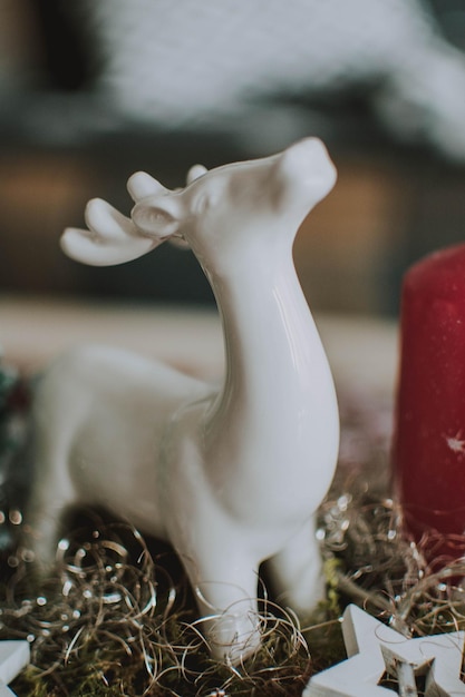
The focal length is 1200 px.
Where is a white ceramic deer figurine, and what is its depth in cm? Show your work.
Position in the image: (194, 428)
Opposite edges: (212, 650), (221, 169)
Size in pixels = √((221 − 212)² + (650 − 169)²) = 481 px
Actual size ≈ 13.0 cm
Distance from the camera = focal length × actual size / size in pixels = 1200 × 13.0 / 481 = 32.4 cm
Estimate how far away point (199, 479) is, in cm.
32.8
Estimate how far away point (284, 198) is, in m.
0.294
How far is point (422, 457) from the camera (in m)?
0.365
